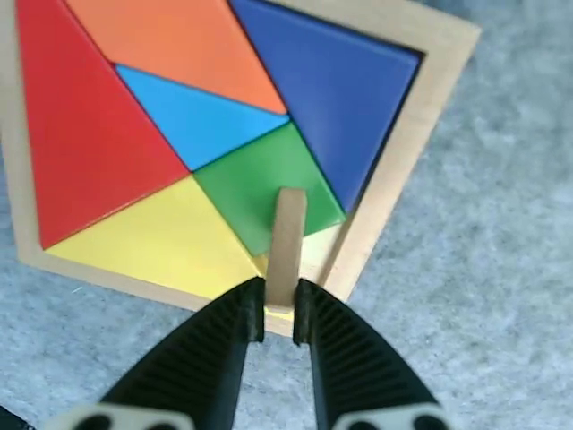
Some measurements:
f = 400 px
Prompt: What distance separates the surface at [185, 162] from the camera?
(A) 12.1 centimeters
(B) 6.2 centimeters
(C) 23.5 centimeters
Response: A

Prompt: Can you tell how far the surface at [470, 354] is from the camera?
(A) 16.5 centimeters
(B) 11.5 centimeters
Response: A

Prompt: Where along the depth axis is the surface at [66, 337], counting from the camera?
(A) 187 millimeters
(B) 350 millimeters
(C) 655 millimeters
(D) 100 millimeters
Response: A

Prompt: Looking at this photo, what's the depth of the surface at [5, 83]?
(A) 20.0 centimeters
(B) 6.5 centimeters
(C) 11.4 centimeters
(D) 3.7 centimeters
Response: C

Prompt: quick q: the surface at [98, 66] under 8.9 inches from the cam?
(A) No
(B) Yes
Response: B

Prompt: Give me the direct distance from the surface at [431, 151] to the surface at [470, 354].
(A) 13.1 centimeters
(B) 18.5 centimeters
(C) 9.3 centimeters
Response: C

